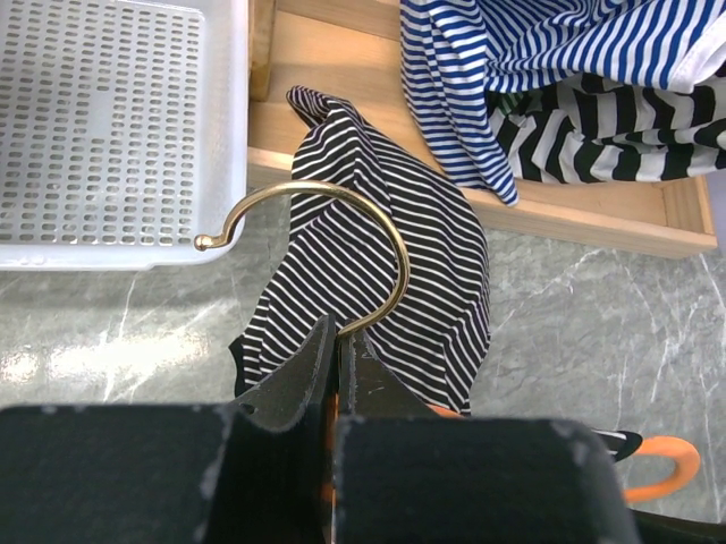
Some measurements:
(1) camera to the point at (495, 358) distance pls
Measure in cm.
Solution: 46.5 centimeters
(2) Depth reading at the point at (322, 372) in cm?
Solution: 9.6 centimeters
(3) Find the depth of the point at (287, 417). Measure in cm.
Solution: 7.0 centimeters
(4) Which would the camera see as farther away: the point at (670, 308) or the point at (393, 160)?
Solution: the point at (670, 308)
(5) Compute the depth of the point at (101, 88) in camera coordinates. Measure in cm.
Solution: 42.4 centimeters
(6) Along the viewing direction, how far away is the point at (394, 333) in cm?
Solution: 39.9 centimeters
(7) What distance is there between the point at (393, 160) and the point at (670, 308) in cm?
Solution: 40.3 centimeters
